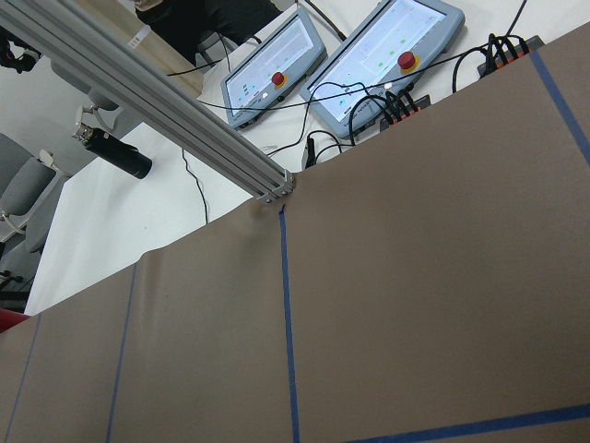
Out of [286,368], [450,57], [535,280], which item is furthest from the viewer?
[450,57]

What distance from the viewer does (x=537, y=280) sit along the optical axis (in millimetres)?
416

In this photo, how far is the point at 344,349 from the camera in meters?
0.515

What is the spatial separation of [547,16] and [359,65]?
32.1 cm

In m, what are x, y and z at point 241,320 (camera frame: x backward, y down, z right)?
(-0.642, 0.151, -0.081)

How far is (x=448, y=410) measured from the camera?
417 mm

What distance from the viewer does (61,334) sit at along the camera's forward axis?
0.977 metres

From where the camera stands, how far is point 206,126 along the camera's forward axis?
22.14 inches

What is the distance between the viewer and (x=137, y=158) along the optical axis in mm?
1257

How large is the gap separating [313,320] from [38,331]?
2.767 ft

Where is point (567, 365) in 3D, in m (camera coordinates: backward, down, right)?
(-0.373, 0.127, 0.238)

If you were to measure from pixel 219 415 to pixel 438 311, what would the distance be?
33.7 cm

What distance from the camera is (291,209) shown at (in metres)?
0.674

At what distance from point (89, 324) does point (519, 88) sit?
905 mm

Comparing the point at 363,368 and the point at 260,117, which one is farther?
the point at 260,117

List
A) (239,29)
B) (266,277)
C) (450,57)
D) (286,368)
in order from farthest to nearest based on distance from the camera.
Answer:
(239,29)
(450,57)
(266,277)
(286,368)

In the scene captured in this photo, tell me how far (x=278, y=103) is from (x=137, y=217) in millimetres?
532

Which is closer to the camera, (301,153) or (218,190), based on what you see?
(301,153)

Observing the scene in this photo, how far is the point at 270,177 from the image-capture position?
0.656 m

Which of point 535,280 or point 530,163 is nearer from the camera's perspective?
point 535,280

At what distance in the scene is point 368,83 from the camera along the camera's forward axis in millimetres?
797

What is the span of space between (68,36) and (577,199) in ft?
1.791

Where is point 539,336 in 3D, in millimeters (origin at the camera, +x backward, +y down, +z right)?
(-396, 108, 227)
